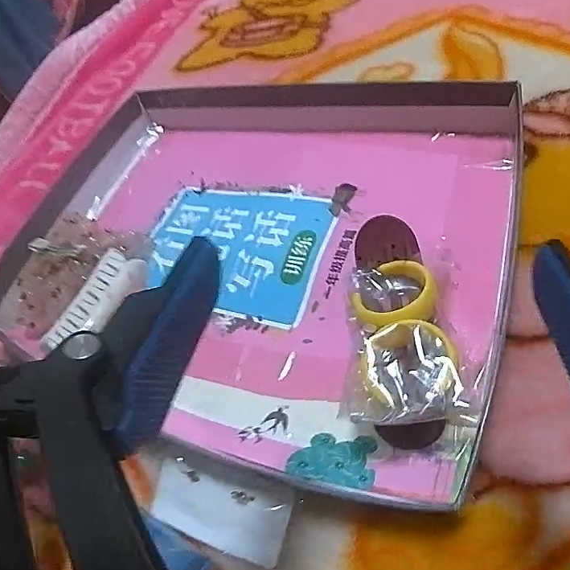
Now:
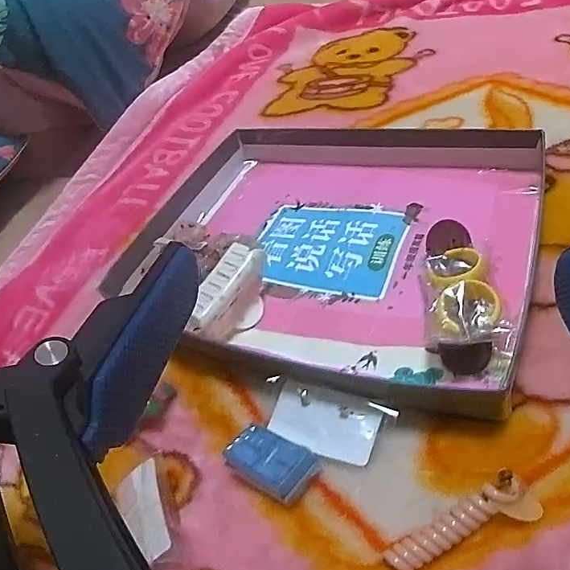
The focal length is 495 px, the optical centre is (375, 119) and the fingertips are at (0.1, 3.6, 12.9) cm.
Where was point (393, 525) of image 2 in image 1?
out of view
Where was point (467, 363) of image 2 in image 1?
[409, 438]
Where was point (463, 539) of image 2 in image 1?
out of view
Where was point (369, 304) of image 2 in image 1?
[280, 334]
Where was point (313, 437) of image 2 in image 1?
[206, 525]
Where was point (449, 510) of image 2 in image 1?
out of view
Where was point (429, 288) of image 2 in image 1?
[356, 324]
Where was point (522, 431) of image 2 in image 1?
[488, 529]
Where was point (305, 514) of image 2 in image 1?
out of view
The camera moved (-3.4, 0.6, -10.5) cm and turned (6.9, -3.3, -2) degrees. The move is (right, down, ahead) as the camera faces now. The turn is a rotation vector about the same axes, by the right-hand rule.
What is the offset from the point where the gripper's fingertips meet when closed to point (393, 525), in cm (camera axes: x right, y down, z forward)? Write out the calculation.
Same point in image 1: out of view, so can't triangulate
Depth by eye ≈ 18.2 cm
Right of the camera ≈ 0.9 cm
Down from the camera ≈ 20.0 cm
Offset = (right, down, depth) - fingertips = (0.9, 20.0, 18.2) - (0.1, 3.6, 12.9) = (0.8, 16.4, 5.3) cm
Between the fingers? no
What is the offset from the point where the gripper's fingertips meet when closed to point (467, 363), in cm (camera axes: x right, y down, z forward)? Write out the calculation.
Same point in image 1: (409, 438)
Lens distortion: too large to triangulate
Depth by eye ≈ 25.2 cm
Right of the camera ≈ 5.2 cm
Down from the camera ≈ 13.8 cm
Offset = (right, down, depth) - fingertips = (5.2, 13.8, 25.2) - (0.1, 3.6, 12.9) = (5.1, 10.2, 12.3) cm
Between the fingers? no
